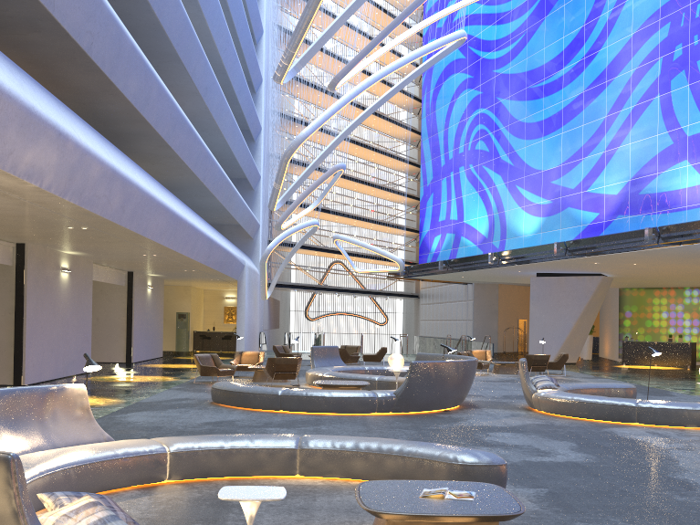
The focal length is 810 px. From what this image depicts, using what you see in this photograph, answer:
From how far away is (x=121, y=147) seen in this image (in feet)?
79.1

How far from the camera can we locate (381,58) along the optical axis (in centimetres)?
6290

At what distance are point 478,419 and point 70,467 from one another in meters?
8.63

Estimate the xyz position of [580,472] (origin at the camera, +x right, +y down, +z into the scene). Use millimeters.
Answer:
(2637, 2397, 9151)

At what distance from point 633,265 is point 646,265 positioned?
481mm

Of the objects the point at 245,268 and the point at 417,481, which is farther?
the point at 245,268

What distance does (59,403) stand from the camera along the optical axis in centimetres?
787

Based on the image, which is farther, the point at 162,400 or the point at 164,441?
the point at 162,400

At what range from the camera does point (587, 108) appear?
3123cm

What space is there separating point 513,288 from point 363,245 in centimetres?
1323

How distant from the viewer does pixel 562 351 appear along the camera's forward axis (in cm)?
3621

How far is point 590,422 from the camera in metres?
14.1

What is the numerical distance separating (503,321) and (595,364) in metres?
14.3

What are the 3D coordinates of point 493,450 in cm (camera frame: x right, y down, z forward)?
(190, 249, 1063)

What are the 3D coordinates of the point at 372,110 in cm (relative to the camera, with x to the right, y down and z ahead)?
(88, -590, 3198)

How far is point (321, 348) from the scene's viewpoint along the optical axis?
74.8 ft

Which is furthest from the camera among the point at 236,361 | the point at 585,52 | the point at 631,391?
the point at 585,52

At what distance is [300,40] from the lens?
70.1 feet

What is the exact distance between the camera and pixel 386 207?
60307 mm

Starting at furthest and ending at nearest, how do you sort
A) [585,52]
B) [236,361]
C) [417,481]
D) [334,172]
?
1. [334,172]
2. [585,52]
3. [236,361]
4. [417,481]

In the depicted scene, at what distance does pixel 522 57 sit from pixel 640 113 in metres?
8.94

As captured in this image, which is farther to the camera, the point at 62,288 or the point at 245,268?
the point at 245,268

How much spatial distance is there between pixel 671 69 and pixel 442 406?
56.1ft
